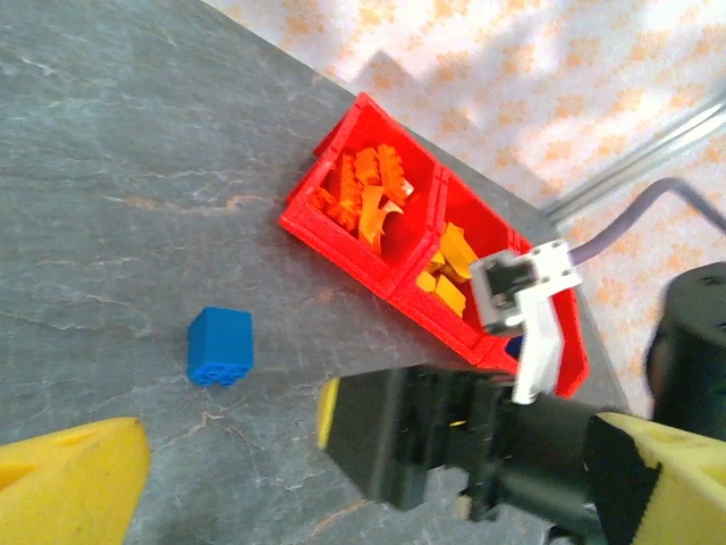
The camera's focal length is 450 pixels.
What's the range from the camera to pixel column 111, row 65? No need to be exact.
37 centimetres or so.
Give the depth of pixel column 681, row 270 relative to the camera. No need to be exact.
About 72 centimetres.
Is pixel column 571, row 349 nearer to the point the photo was taken from than pixel column 587, row 28? Write 1 for yes and 0 for no.
1
I want to know how far pixel column 698, row 229 is from the camera. No need to be exact.
Depth: 72 centimetres.
Checking: how far is pixel column 104, row 194 from my camera right now? No need to be exact.
Close to 31 centimetres.
How much distance separates the camera from pixel column 424, row 283? No need to be exact.
Roughly 44 centimetres.
Quick check: how far is pixel column 587, row 28 from pixel column 111, row 65? No need to be exact.
I'd say 60 centimetres.
Please estimate how far pixel column 698, row 229 lies from pixel column 104, row 194. No need to be exact.
They're about 84 centimetres apart.
